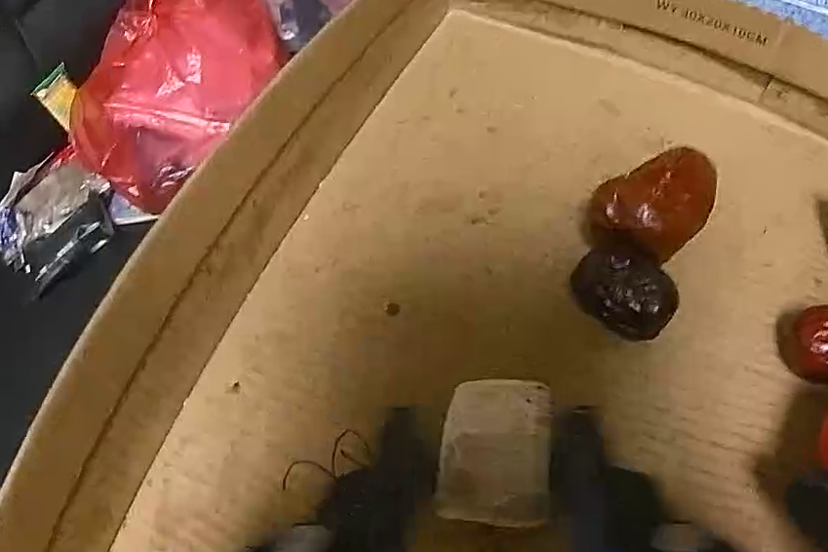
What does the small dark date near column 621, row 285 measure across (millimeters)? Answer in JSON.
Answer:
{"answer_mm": 26}
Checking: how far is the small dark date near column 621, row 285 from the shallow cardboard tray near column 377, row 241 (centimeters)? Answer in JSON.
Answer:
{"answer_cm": 6.6}
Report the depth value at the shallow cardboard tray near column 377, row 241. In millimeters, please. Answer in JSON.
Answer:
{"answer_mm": 161}
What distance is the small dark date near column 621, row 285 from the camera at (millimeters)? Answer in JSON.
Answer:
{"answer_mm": 139}
